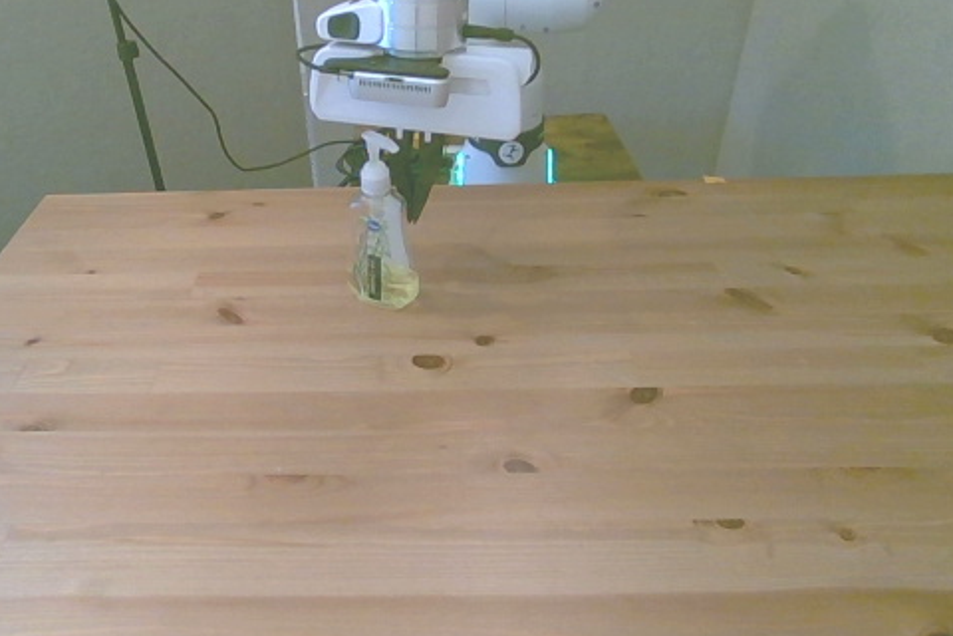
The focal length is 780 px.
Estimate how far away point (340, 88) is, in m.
0.716
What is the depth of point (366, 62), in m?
0.696
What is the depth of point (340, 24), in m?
0.672
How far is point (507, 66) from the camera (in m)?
0.660
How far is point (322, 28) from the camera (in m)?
0.680
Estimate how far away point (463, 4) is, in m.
0.657
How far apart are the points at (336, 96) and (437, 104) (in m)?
0.096
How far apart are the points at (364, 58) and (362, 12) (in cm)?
4.3
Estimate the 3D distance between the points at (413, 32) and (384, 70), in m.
0.061
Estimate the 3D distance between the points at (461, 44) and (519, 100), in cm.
6.9
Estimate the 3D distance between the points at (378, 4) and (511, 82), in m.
0.129
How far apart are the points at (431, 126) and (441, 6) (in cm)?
11.0
